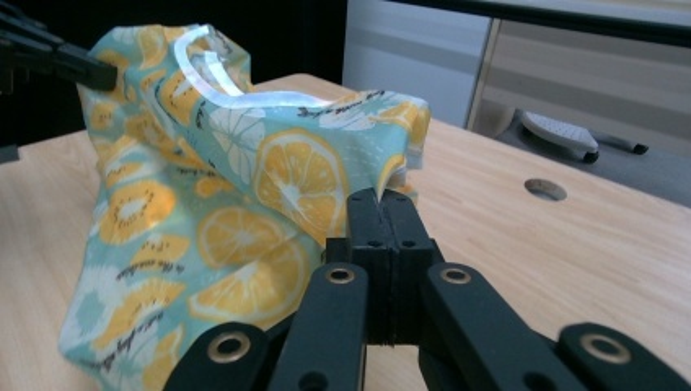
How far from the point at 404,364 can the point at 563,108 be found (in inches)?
53.82

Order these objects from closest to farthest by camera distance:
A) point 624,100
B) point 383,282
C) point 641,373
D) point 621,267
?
point 641,373 < point 383,282 < point 621,267 < point 624,100

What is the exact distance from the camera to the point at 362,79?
1.772m

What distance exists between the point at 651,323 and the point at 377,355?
0.748 ft

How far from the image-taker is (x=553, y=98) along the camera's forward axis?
130.5 centimetres

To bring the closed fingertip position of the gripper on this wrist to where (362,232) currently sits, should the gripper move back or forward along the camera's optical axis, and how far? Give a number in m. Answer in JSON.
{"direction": "back", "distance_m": 0.027}

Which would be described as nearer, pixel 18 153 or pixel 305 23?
pixel 18 153

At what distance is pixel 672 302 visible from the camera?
30.5cm

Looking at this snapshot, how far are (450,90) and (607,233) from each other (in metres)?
1.249

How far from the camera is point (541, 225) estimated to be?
1.261 feet

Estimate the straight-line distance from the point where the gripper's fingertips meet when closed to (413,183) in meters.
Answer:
0.339

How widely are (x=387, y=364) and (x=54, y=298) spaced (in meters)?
0.268

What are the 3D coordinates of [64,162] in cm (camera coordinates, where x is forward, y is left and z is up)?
(44.9, 35.8, 4.2)

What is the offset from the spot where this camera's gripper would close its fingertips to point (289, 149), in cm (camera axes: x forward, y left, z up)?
(3.9, 3.3, 2.6)

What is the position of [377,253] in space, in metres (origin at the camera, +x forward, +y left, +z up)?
(0.080, -0.007, -0.013)

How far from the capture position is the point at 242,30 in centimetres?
132.8

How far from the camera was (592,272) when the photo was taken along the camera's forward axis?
329 mm

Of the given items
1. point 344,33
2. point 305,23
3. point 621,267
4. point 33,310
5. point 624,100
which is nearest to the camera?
point 33,310

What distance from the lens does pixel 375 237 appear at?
8.4cm

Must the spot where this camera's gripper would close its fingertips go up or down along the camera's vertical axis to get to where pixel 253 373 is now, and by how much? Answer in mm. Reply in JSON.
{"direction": "down", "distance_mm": 19}

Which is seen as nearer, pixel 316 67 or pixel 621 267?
pixel 621 267

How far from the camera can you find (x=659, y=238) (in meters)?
0.373

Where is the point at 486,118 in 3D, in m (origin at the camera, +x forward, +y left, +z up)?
(1.625, -0.651, 0.354)

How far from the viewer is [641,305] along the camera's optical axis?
30.1 cm

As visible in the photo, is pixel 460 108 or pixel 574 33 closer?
pixel 574 33

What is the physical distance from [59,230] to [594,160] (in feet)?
6.522

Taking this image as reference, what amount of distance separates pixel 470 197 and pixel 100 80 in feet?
1.254
